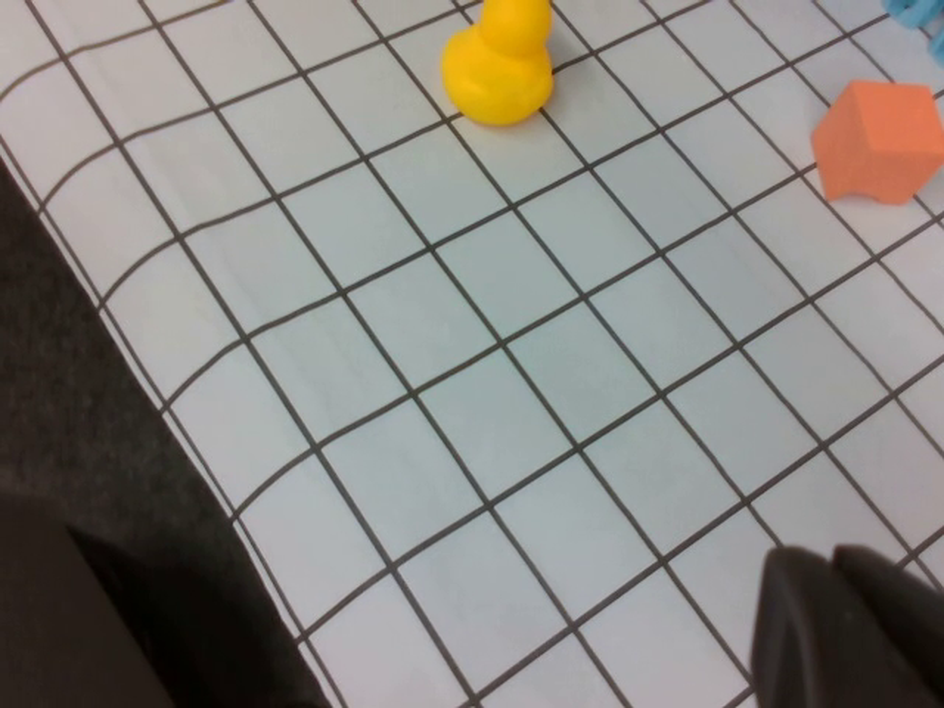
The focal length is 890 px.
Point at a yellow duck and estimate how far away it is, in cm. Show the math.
Pixel: (502, 67)
Edge pixels: (441, 63), (550, 63)
Size in pixels = 550 - 441 = 109 px
Physical size ≈ 4.5 cm
Depth = focal length · physical size / size in pixels = 890 · 4.5 / 109 = 36.7 cm
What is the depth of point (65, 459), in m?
1.176
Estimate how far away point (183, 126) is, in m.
0.353
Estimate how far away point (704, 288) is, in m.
0.354
